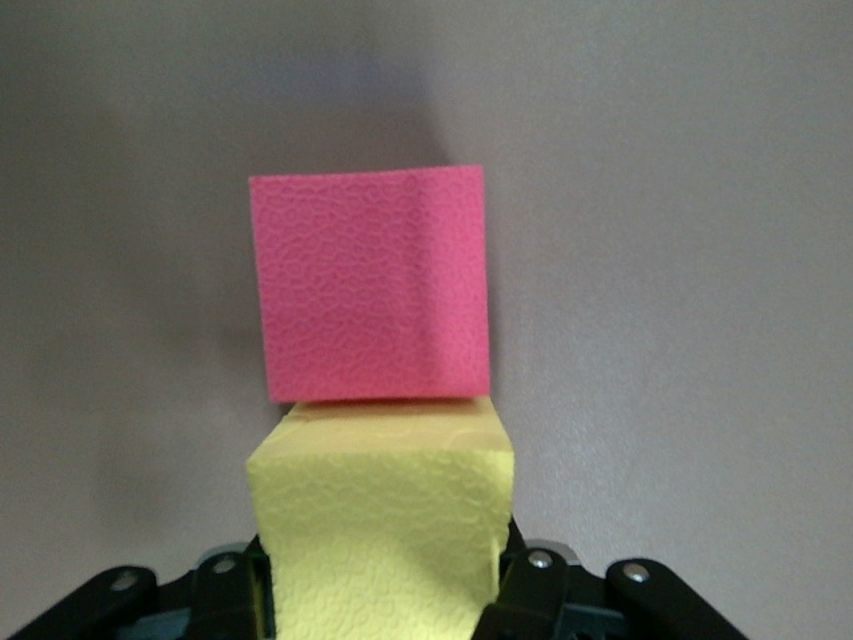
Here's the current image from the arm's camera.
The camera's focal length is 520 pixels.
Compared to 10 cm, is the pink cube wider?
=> No
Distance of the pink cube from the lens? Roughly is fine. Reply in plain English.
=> Around 13 cm.
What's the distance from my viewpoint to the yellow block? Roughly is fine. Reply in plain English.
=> The camera is 11 cm from the yellow block.
